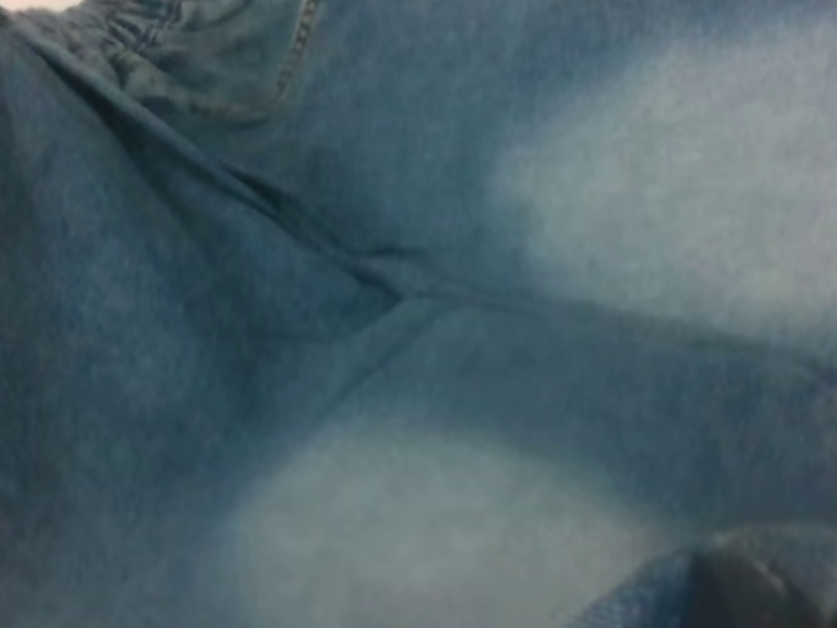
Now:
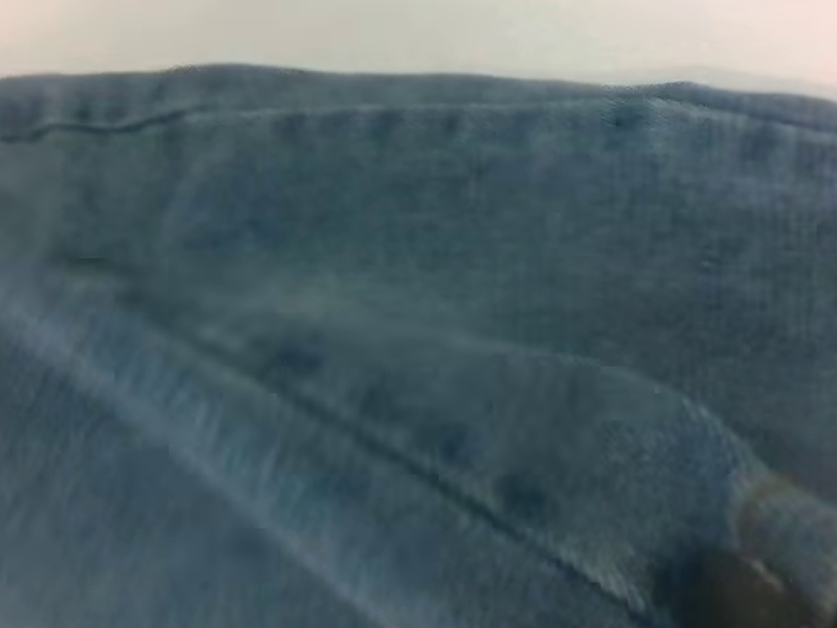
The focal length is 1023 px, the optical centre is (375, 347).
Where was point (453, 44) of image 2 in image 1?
out of view
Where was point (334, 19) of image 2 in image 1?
out of view
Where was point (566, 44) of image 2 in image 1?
out of view
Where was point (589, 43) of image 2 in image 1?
out of view
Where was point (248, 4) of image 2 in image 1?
out of view
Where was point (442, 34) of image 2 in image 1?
out of view
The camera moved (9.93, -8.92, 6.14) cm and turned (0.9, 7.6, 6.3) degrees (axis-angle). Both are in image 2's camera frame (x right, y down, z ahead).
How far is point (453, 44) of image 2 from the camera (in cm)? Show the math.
In image 1: out of view, so can't triangulate
Depth ≈ 31.7 cm
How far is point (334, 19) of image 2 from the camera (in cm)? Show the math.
In image 1: out of view, so can't triangulate
Depth ≈ 34.3 cm
